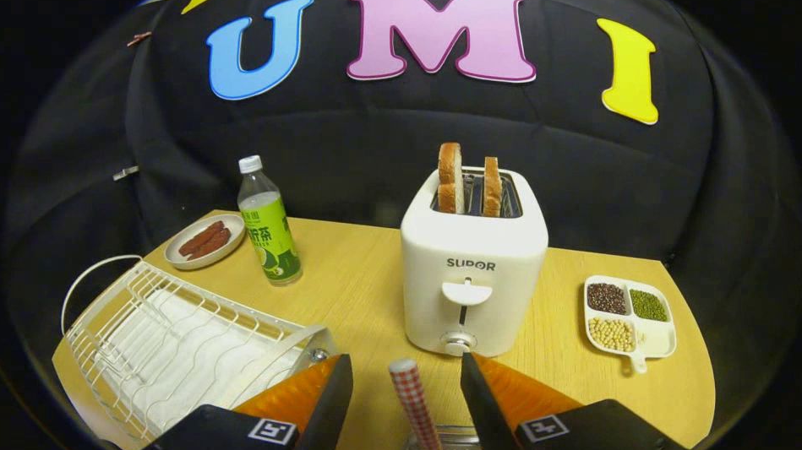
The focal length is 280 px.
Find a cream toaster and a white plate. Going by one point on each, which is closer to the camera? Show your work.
Cream toaster: at (472, 252), depth ≈ 18.8 cm
White plate: at (231, 221), depth ≈ 53.4 cm
Depths: 18.8 < 53.4
Answer: cream toaster
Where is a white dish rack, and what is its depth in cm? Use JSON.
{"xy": [231, 354], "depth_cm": 25.6}
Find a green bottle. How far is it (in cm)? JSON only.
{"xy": [258, 193], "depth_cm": 30.0}
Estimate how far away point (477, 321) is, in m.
0.222
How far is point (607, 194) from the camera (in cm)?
46.7
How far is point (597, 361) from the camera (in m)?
0.238
